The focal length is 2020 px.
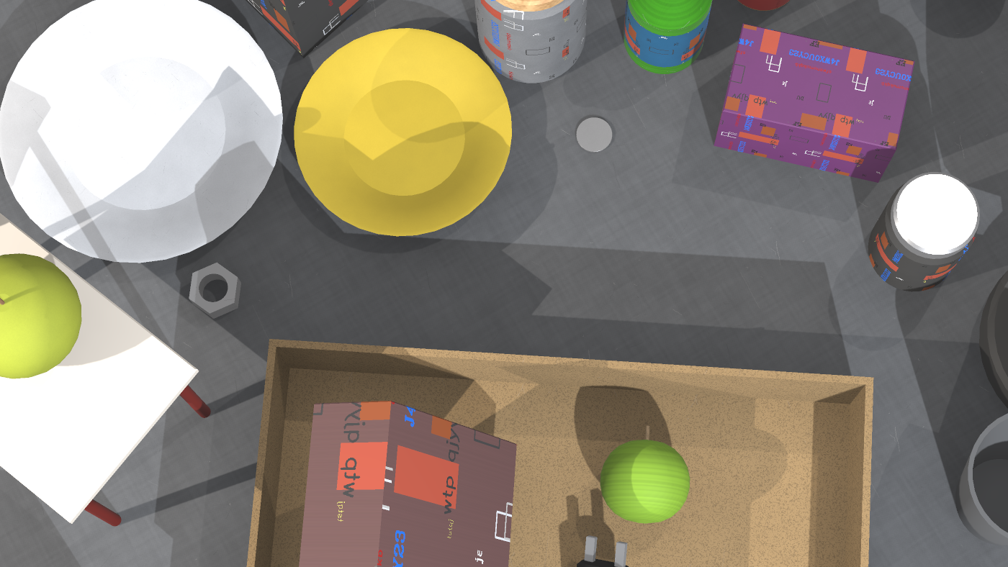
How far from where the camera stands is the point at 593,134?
1.447 meters

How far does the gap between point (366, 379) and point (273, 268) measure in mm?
106

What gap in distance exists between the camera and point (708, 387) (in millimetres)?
1373

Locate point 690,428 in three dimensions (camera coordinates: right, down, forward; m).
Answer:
(0.129, 0.100, 1.394)

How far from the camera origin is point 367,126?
1451 millimetres

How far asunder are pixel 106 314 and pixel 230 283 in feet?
0.565

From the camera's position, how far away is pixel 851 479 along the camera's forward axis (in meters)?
1.365

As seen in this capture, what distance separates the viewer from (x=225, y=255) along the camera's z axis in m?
1.435

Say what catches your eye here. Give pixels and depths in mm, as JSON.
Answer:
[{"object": "box", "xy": [814, 103], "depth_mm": 1368}, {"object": "plate", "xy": [140, 128], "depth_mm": 1454}]

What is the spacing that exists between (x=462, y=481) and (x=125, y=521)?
0.253 metres

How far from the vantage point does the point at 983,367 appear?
140.3cm

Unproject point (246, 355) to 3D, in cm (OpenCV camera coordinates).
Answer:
(-18.1, 5.1, 141.7)

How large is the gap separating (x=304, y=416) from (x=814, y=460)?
1.159ft

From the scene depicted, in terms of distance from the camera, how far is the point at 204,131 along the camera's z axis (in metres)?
1.453

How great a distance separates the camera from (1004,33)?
1.460 m
